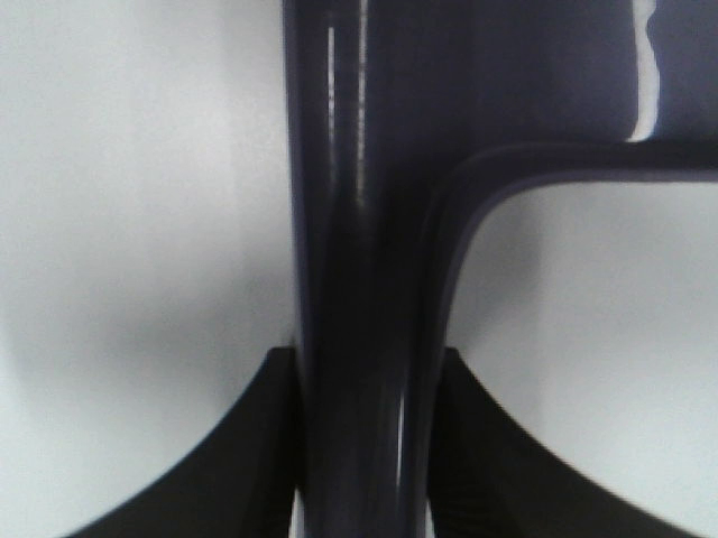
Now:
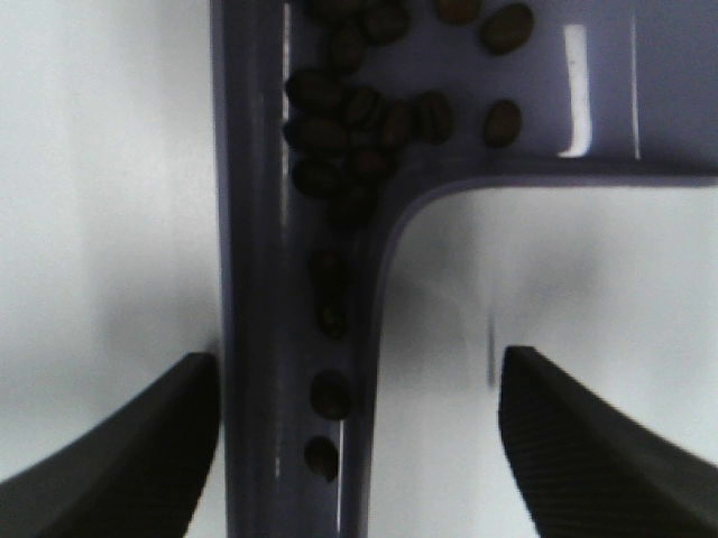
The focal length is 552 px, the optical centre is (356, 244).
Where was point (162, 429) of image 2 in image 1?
on the gripper
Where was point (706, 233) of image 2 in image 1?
out of view
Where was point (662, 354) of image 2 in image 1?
out of view
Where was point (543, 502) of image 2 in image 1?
on the gripper
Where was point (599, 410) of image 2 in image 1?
on the gripper
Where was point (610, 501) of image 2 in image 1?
on the gripper
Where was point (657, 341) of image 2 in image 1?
out of view
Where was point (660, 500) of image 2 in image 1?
on the gripper
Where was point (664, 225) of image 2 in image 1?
out of view
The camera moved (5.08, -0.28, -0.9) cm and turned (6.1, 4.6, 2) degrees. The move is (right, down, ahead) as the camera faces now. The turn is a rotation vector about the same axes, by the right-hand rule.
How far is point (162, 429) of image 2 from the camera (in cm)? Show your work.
In image 1: it moves with the camera, so can't triangulate
Depth ≈ 9.3 cm
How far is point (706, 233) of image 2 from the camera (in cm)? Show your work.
In image 1: out of view, so can't triangulate
Depth ≈ 13.6 cm
